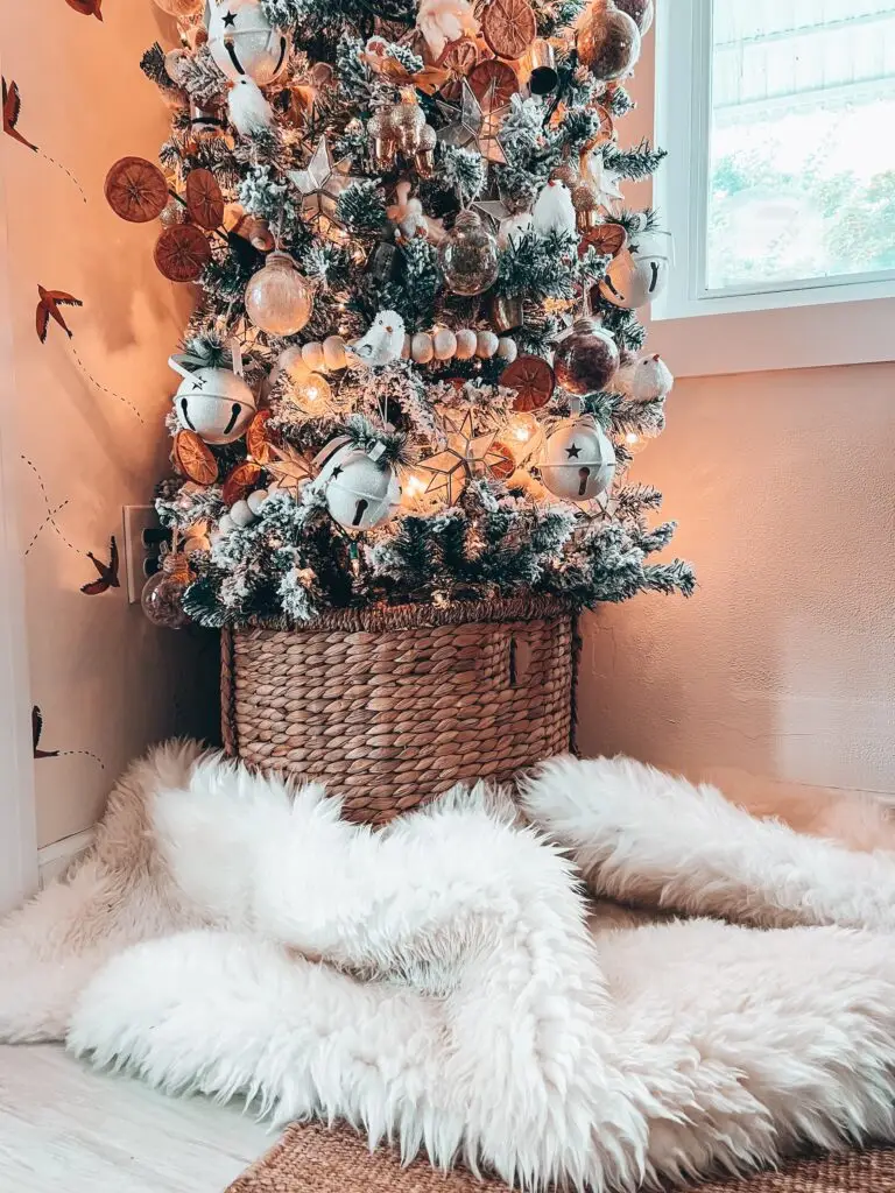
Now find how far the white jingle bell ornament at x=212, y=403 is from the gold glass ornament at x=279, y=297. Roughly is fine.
around 14 centimeters

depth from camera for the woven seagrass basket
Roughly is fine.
around 133 centimeters

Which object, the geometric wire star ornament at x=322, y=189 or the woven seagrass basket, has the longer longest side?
the woven seagrass basket

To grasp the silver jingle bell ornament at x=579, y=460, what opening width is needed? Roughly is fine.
around 9 centimeters

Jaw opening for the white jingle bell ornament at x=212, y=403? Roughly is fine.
around 8 centimeters

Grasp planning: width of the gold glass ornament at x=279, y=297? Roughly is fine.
around 7 centimeters

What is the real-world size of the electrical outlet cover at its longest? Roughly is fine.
around 12 centimeters

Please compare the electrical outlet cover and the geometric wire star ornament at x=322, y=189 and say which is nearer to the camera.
the geometric wire star ornament

